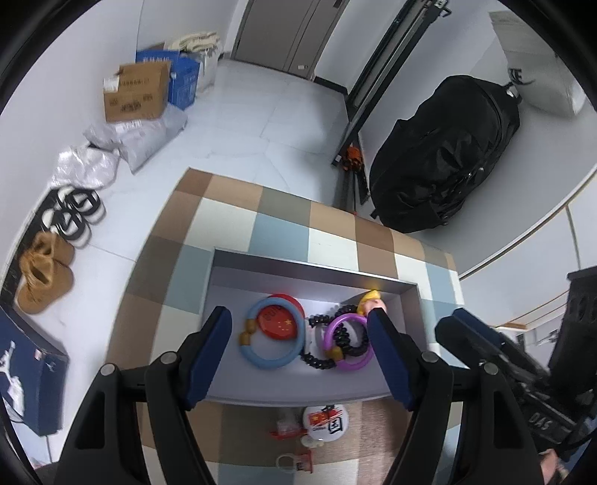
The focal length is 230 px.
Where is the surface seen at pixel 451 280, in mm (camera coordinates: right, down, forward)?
(251, 43, 315)

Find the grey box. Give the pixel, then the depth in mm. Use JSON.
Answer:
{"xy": [224, 295], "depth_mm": 190}

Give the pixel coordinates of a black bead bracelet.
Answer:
[345, 336]

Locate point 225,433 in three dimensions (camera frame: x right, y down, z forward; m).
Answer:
(-0.057, 0.139, 0.132)

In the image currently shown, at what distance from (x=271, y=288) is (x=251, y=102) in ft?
4.671

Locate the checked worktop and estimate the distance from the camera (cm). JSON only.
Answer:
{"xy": [284, 220], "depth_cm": 25.8}

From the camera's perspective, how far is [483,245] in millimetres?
371

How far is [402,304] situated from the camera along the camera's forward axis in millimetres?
206

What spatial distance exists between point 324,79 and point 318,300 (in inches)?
93.20

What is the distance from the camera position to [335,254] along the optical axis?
261mm

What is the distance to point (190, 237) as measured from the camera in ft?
0.673

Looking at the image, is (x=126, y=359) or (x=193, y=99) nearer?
(x=126, y=359)

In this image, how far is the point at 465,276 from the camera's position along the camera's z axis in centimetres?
43.2

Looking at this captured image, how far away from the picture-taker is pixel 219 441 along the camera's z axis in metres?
0.126

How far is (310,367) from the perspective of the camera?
0.599 ft

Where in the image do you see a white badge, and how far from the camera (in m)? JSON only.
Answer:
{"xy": [325, 419], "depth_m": 0.157}

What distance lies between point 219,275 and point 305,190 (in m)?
0.812

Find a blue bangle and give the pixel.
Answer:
(274, 332)

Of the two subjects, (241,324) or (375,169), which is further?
(375,169)

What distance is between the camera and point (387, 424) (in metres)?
0.174

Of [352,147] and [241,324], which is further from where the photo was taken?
[352,147]

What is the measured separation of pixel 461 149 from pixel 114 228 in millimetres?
941
